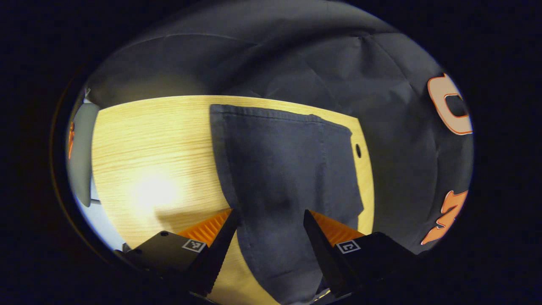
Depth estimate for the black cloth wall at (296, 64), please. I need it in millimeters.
Approx. 509 mm

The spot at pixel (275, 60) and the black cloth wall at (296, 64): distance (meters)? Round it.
Approx. 0.10 m

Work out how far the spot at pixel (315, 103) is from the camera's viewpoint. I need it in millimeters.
Approx. 702 mm

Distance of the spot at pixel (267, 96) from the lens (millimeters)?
Approx. 753 mm

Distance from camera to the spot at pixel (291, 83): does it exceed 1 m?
No

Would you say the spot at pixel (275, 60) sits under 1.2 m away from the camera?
Yes

